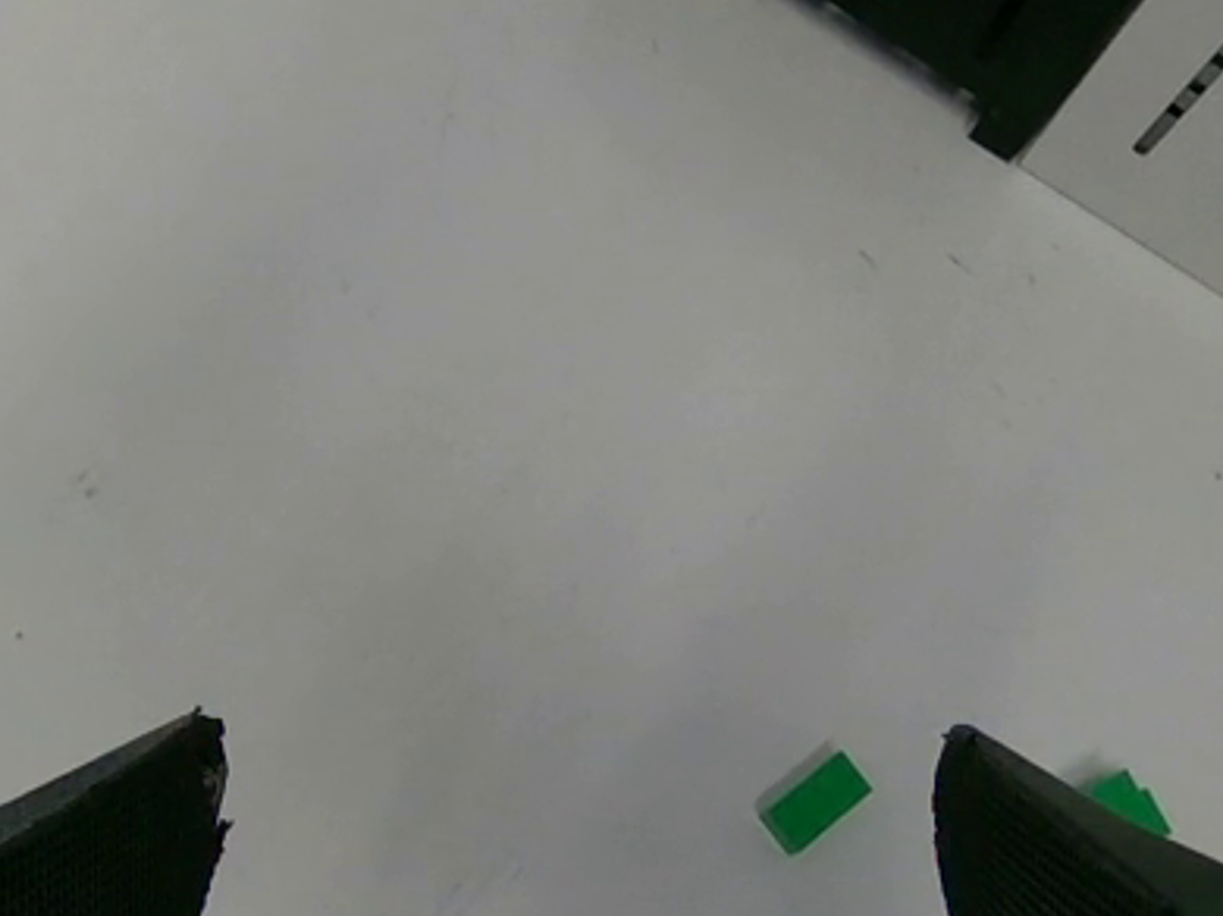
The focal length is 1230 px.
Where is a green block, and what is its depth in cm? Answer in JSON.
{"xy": [826, 785], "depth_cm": 37.6}
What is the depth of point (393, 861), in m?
0.352
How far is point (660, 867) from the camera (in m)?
0.366
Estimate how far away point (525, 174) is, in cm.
43.3
